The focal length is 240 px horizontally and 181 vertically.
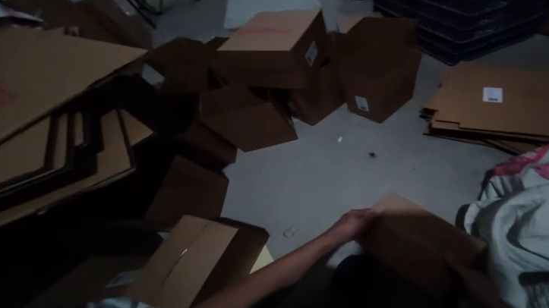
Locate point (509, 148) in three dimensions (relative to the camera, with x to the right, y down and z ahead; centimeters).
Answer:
(67.5, -1.9, 53.4)

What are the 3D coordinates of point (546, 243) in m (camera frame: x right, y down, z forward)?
(0.446, 0.203, 0.292)

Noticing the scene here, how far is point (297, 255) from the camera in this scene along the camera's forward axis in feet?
1.326

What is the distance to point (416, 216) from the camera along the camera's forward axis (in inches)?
16.69

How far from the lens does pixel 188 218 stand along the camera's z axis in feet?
2.135

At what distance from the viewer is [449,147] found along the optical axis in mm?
642

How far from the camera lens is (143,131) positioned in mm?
612

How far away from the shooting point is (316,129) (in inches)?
36.17

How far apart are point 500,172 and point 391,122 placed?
0.411 meters

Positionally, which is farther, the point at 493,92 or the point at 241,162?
the point at 241,162

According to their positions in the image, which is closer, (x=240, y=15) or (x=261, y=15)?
(x=261, y=15)

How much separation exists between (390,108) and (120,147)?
75.5 centimetres

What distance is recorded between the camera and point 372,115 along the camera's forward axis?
2.606ft

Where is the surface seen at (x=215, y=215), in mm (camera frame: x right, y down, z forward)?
(-174, 260, 840)

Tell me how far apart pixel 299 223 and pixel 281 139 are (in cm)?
39.4

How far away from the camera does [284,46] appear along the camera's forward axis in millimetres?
572

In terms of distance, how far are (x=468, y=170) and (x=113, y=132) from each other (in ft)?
2.946

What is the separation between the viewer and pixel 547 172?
35.5cm

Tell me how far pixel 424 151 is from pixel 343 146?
0.906ft

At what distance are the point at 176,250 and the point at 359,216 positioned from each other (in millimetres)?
423

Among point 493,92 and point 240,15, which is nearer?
point 493,92
